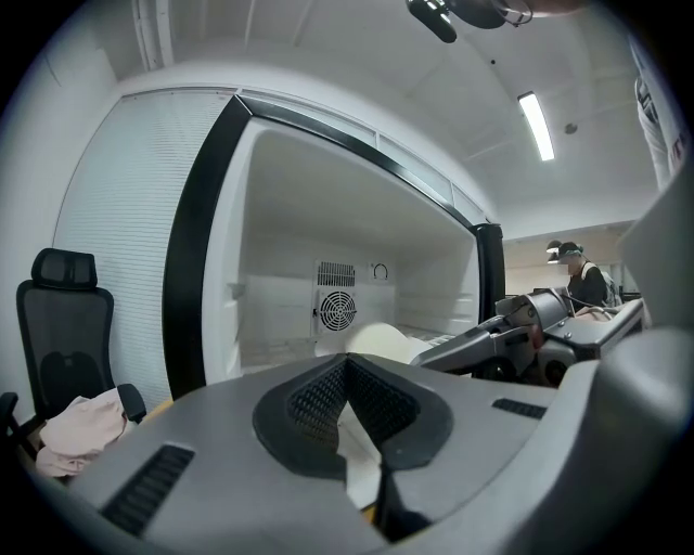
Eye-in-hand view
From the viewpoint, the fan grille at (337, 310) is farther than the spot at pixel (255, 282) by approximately sixty-eight millimetres.
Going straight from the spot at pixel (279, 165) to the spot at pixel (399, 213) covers one hundred forty-three millimetres.
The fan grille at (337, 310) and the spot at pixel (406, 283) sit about one hundred eighty-six millimetres from each other.
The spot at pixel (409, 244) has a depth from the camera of three hundred two millimetres.
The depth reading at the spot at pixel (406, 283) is three hundred eighty-eight millimetres.
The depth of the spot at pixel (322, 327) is two hundred ninety-nine millimetres.
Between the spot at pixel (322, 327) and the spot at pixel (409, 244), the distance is two hundred thirty-one millimetres.
